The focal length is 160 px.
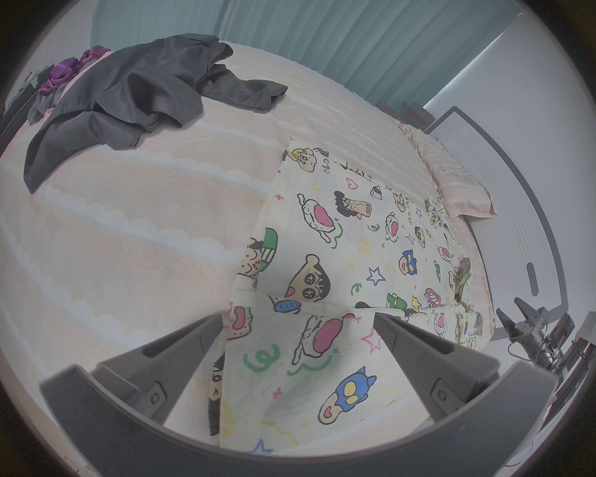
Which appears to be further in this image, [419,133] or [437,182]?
[419,133]

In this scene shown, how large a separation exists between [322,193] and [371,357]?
0.599ft

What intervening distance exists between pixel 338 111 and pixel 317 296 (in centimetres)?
50.2

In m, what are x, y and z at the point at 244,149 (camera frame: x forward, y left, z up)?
(0.171, 0.062, 0.105)

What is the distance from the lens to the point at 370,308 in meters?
0.143

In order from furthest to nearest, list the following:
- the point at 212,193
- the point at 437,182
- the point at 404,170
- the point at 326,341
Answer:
1. the point at 437,182
2. the point at 404,170
3. the point at 212,193
4. the point at 326,341

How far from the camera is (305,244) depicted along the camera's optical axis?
148 mm

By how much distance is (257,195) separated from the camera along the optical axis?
0.152m

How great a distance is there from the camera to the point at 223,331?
0.096 metres

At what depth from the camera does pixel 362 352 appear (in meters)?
0.117

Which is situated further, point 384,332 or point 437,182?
point 437,182

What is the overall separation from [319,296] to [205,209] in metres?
0.121

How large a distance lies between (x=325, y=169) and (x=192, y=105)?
0.201 metres

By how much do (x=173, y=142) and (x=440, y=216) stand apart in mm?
596

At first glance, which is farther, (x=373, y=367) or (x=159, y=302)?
(x=373, y=367)

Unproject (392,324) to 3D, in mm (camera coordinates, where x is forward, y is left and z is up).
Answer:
(73, -52, -46)

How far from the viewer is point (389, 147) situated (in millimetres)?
448

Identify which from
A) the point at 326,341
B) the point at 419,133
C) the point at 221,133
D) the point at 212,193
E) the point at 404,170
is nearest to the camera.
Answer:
the point at 326,341

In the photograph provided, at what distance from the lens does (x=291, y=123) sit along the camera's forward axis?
0.238 meters

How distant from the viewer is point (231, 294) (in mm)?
109

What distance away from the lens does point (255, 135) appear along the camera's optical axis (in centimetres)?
18.9

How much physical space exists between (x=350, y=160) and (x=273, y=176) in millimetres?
171

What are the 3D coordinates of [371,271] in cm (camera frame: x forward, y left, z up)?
(17.3, -8.5, -3.7)
